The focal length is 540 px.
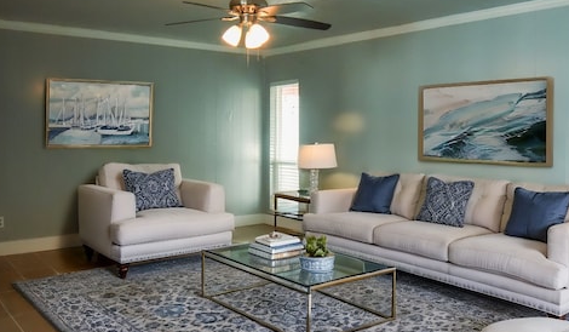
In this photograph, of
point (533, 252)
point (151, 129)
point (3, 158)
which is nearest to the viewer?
point (533, 252)

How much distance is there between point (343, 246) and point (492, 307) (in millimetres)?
1394

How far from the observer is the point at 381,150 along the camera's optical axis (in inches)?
230

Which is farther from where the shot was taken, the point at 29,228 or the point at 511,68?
the point at 29,228

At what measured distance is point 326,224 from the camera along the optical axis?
506 cm

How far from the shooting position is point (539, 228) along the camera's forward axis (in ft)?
13.0

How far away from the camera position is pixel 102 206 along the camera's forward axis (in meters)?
4.86

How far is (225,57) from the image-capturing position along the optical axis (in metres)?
6.97

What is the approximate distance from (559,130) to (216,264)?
10.4ft

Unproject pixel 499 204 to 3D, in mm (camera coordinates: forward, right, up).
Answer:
(4517, 1757, -313)

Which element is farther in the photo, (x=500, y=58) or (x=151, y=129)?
(x=151, y=129)

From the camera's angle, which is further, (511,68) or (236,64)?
(236,64)

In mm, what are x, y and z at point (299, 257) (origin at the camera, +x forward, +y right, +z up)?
(3850, 106, -647)

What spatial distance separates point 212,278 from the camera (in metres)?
4.65

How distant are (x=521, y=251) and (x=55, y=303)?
3302 millimetres

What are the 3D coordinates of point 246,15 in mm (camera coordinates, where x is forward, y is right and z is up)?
(3829, -270, 1061)

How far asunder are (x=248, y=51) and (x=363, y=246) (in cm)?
344

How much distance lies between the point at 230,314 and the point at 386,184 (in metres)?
2.17

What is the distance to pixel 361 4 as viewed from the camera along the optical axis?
4.68m

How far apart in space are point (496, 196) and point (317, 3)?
7.22 ft

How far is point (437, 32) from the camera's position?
208 inches

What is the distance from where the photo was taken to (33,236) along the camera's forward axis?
18.4 feet

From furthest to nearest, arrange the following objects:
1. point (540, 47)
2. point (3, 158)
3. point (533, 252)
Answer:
point (3, 158) > point (540, 47) > point (533, 252)
